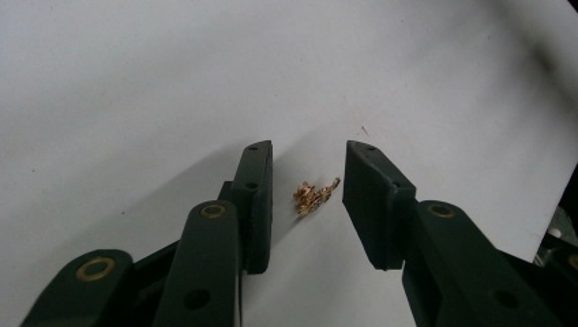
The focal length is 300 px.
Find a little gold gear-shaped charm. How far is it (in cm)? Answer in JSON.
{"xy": [310, 198], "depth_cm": 12.4}
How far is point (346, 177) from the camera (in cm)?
10.3
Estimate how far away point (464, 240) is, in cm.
6.2
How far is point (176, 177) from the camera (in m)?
0.105
